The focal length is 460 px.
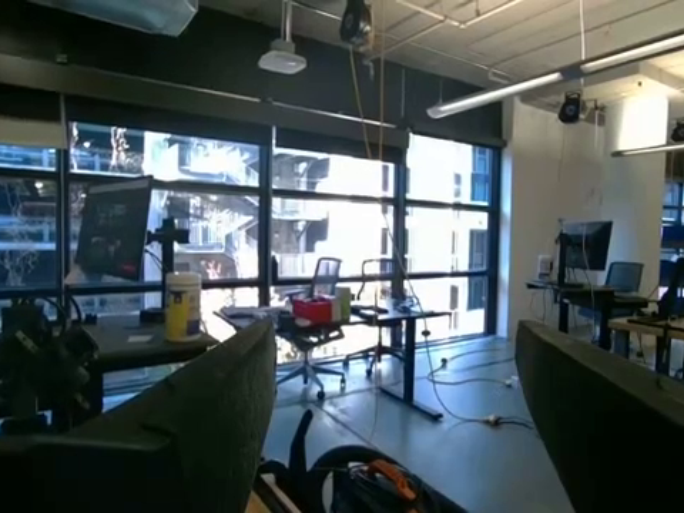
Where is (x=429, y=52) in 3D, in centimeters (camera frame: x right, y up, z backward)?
(76.9, 178.4, -401.0)

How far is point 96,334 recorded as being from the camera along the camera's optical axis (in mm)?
1742

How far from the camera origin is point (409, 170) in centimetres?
462.7

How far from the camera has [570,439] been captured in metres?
0.08

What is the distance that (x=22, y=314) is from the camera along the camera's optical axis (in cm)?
73.5

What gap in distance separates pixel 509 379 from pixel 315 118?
2.94 meters

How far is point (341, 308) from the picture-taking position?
3.34m

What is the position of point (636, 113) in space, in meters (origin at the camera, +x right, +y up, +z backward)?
(3.077, 1.497, -4.696)

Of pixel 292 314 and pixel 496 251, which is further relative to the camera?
pixel 496 251

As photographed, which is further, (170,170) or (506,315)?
(506,315)

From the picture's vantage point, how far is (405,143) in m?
4.46

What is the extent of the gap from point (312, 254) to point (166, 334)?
252.2 centimetres

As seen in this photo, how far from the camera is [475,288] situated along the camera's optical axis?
5136 millimetres

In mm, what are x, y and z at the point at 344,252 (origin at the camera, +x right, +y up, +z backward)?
(27, 34, -4353)

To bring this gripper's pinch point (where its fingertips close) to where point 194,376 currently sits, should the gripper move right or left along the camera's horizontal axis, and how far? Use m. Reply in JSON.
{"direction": "left", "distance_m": 0.039}

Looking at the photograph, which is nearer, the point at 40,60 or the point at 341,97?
the point at 40,60

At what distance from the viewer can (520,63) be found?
13.712 ft

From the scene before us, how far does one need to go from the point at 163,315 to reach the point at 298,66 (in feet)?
5.60

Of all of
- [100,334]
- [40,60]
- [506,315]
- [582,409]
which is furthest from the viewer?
[506,315]

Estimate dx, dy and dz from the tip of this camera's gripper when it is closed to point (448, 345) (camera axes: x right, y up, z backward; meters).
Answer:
(1.181, -0.978, -5.044)

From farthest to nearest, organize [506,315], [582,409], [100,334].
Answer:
[506,315] > [100,334] > [582,409]

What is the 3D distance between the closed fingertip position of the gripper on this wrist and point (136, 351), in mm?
1620

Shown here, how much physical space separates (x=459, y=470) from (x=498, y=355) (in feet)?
7.73

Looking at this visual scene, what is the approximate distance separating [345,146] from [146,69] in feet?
5.71

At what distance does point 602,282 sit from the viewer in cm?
352.1

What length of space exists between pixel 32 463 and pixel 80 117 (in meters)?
3.82

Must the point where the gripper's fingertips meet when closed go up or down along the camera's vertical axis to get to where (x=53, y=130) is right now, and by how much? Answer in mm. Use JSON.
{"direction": "up", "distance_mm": 874}
